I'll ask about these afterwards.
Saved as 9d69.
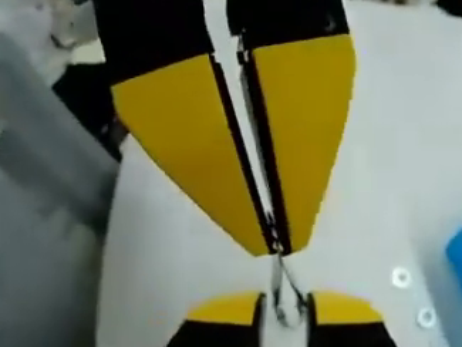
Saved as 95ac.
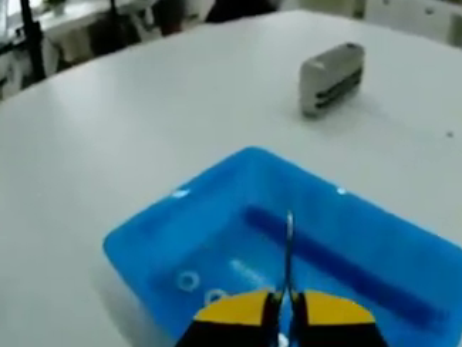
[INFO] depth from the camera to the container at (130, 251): 6 inches.
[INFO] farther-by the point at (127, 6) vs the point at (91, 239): 59 inches.
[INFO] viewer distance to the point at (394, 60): 20 inches.
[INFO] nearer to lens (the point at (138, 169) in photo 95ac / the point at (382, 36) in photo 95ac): The point at (138, 169) in photo 95ac.
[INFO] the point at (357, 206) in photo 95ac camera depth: 6 inches.
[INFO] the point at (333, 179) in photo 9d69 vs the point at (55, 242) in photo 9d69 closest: The point at (55, 242) in photo 9d69.
